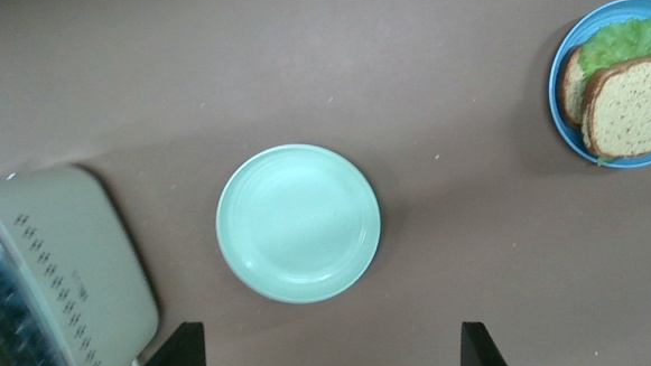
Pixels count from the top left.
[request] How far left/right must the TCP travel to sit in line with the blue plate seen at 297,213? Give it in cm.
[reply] 7.1cm left
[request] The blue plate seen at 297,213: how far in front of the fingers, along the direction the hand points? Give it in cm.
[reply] 37.8cm
